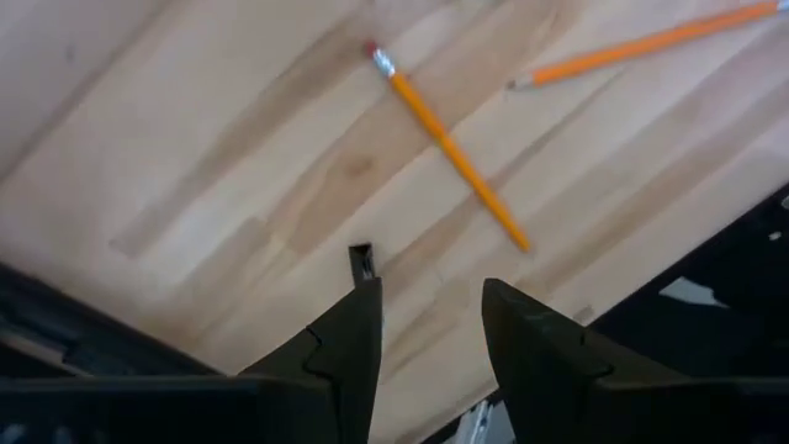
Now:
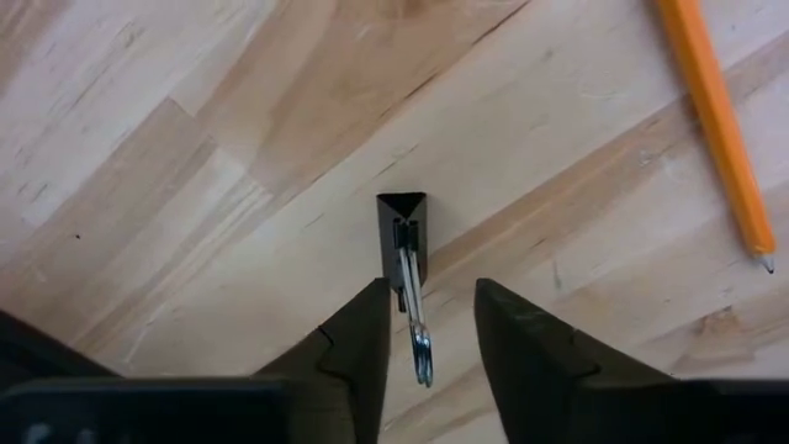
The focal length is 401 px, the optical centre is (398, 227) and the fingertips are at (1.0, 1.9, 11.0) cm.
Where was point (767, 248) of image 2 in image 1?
[527, 249]
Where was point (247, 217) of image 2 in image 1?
[285, 265]
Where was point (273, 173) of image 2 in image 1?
[298, 243]
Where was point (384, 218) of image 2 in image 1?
[353, 257]
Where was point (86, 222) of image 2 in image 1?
[204, 277]
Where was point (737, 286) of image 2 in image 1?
[521, 269]
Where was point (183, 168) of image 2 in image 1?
[254, 245]
